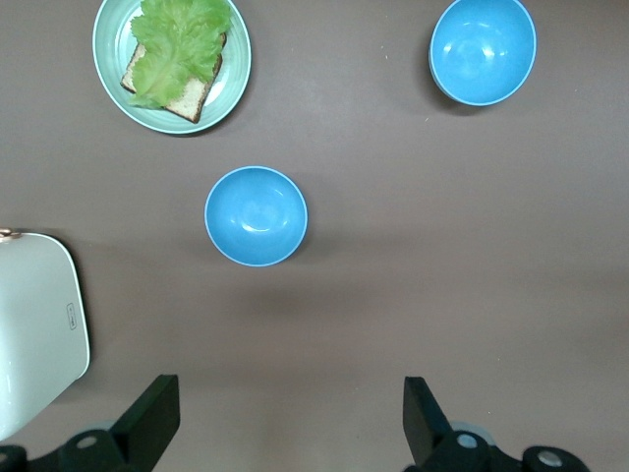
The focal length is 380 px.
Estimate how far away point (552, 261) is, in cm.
58.3
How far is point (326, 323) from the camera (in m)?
0.592
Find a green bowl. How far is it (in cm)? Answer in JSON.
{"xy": [114, 43], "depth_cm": 48.9}
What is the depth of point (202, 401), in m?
0.614
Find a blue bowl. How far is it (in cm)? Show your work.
Location: (484, 44)
Endpoints: (429, 53), (535, 53)
Apparent span = 535 - 429 = 106 px
True span ≈ 13.1 cm
Depth = focal length · true span / apparent span = 380 · 13.1 / 106 = 47.0 cm
